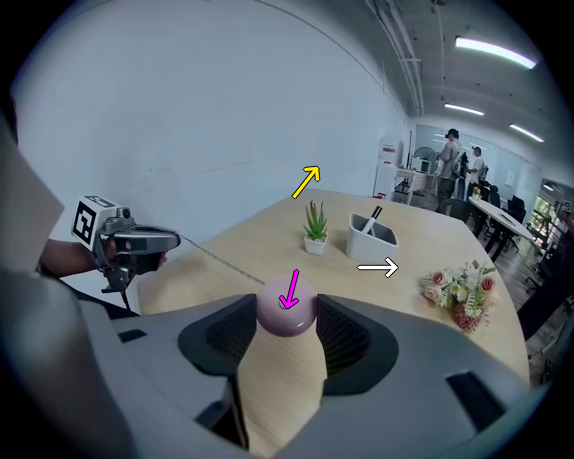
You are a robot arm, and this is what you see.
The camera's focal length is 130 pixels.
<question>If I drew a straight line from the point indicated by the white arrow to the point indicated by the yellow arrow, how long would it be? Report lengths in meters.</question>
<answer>0.928 m</answer>
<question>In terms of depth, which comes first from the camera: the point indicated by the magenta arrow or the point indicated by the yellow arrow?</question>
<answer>the point indicated by the magenta arrow</answer>
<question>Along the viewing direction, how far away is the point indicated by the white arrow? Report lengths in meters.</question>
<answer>0.275 m</answer>
